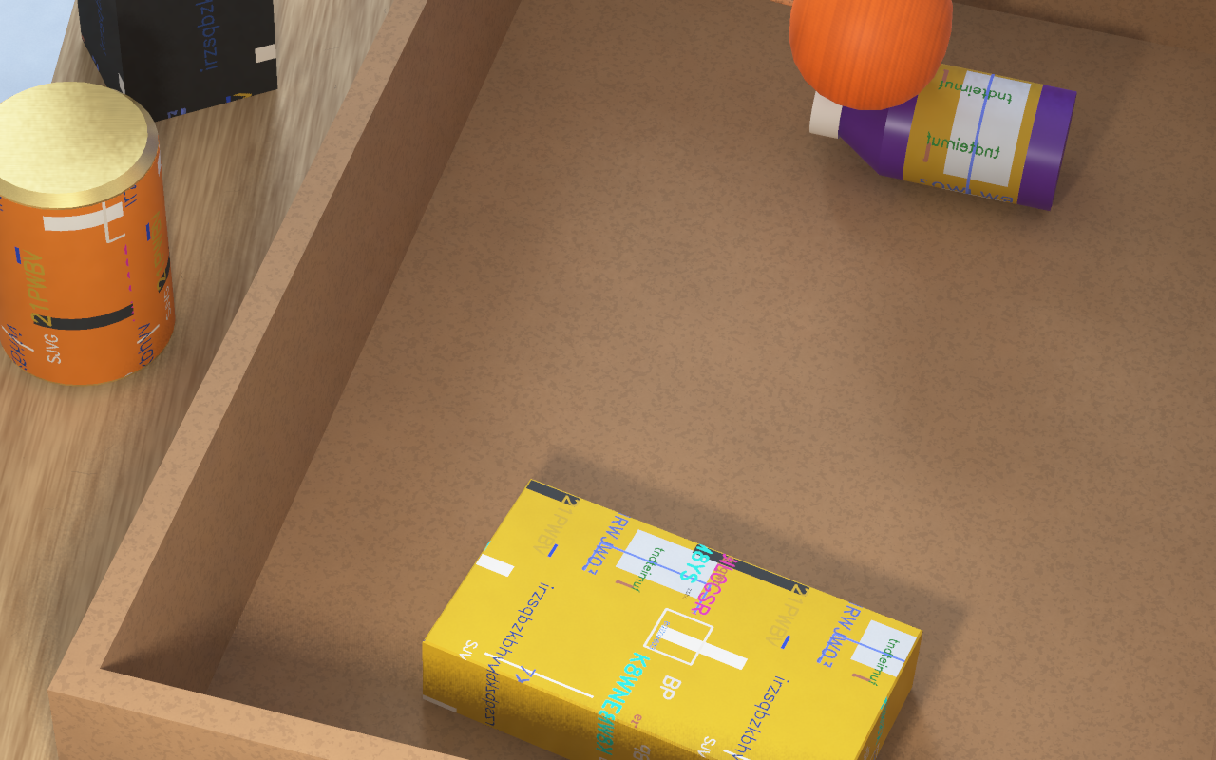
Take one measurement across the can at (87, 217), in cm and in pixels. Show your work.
Actual size ~ 12.6 cm
Opposite edges: (87, 83), (87, 385)
Apparent size = 385 - 83 = 302 px
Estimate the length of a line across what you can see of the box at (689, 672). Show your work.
Actual size ~ 16.9 cm
Opposite edges: (461, 584), (881, 747)
Apparent size = sqrt((881 - 461)**2 + (747 - 584)**2) = 451 px
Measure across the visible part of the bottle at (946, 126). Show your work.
Actual size ~ 11.3 cm
Opposite edges: (815, 99), (1064, 151)
Apparent size = sqrt((1064 - 815)**2 + (151 - 99)**2) = 254 px
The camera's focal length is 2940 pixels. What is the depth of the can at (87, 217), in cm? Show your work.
Distance from the camera = focal length * actual size / apparent size = 2940 * 12.6 / 302 = 122.7 cm
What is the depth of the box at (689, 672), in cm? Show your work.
Distance from the camera = focal length * actual size / apparent size = 2940 * 16.9 / 451 = 110.2 cm
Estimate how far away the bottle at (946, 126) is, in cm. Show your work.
Distance from the camera = focal length * actual size / apparent size = 2940 * 11.3 / 254 = 130.8 cm
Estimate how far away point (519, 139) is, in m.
1.337
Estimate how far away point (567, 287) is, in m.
1.274
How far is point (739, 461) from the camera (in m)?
1.209
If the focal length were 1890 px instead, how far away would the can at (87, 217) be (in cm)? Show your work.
Distance from the camera = focal length * actual size / apparent size = 1890 * 12.6 / 302 = 78.9 cm
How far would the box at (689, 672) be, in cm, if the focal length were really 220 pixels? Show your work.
Distance from the camera = focal length * actual size / apparent size = 220 * 16.9 / 451 = 8.2 cm
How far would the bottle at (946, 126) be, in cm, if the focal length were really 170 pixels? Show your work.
Distance from the camera = focal length * actual size / apparent size = 170 * 11.3 / 254 = 7.6 cm
